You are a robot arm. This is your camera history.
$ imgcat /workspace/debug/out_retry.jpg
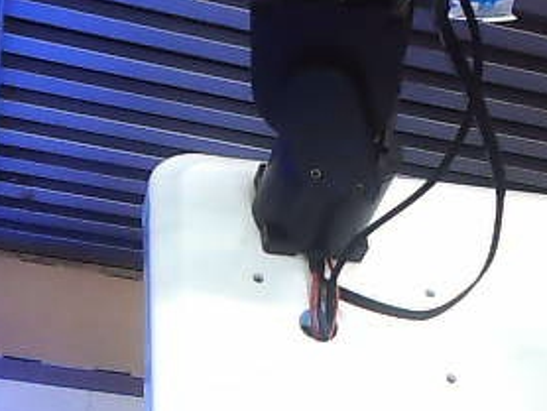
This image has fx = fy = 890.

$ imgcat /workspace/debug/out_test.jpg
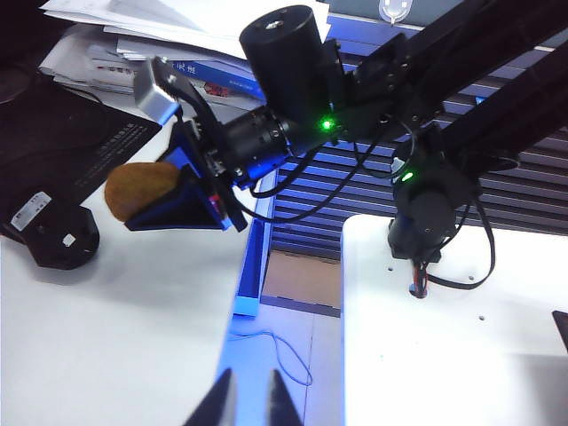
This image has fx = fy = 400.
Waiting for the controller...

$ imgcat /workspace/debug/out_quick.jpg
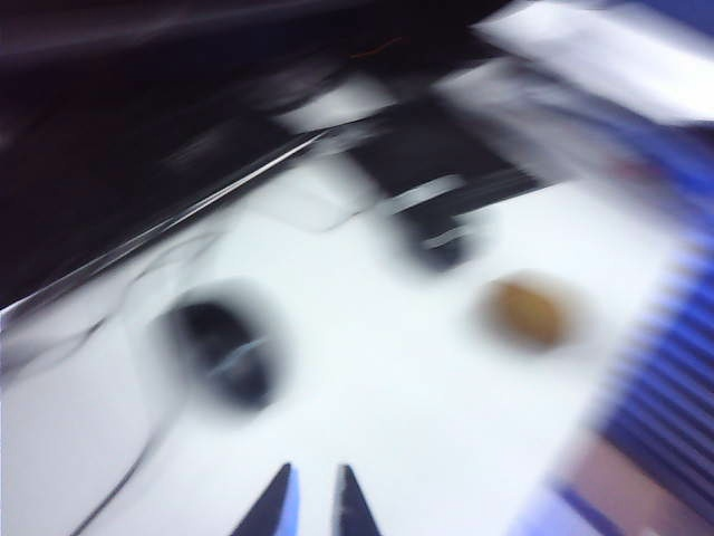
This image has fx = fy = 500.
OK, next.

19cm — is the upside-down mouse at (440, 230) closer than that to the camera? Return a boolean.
false
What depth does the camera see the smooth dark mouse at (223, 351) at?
35.4cm
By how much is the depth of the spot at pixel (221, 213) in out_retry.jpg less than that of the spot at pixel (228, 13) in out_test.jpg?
11.9cm
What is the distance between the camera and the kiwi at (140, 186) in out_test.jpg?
33.9cm
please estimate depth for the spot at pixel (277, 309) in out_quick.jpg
40.7cm
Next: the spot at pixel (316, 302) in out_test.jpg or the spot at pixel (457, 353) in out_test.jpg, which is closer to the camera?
the spot at pixel (457, 353) in out_test.jpg
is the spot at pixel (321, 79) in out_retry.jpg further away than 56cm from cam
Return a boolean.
false
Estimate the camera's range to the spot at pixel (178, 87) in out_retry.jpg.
108.9cm
